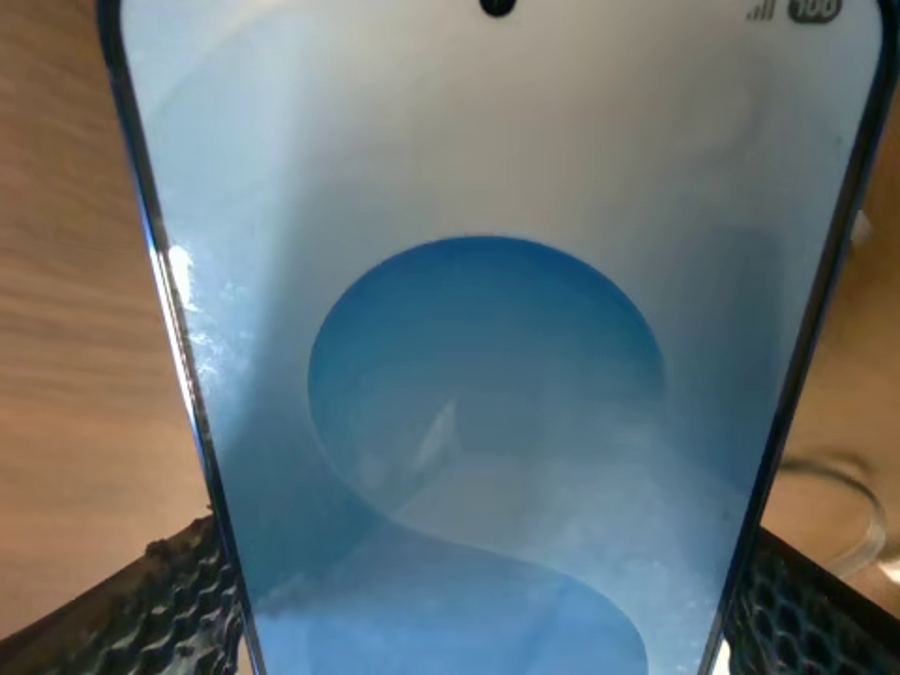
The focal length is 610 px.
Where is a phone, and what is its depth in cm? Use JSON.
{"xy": [501, 203], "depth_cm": 6.5}
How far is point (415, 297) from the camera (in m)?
0.071
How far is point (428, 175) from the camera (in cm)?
6.5
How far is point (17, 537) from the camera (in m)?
0.174
